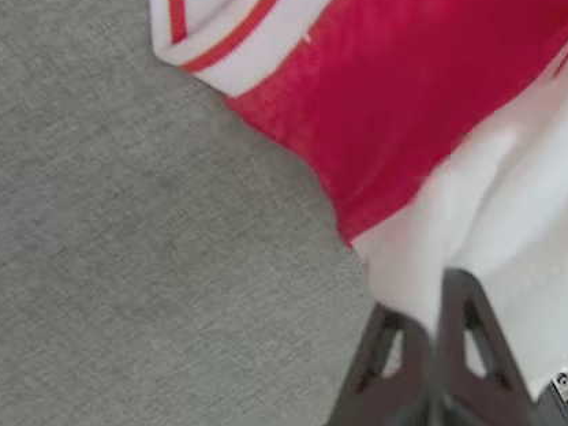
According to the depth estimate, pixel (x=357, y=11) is 164 millimeters from the camera.
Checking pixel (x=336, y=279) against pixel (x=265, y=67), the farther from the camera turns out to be pixel (x=336, y=279).
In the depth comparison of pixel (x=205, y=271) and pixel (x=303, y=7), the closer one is pixel (x=303, y=7).
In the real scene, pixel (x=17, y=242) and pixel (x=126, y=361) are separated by 44 millimeters, point to point.
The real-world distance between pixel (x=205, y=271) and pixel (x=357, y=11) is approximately 82 millimeters.
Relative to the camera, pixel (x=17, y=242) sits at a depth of 181 millimeters.
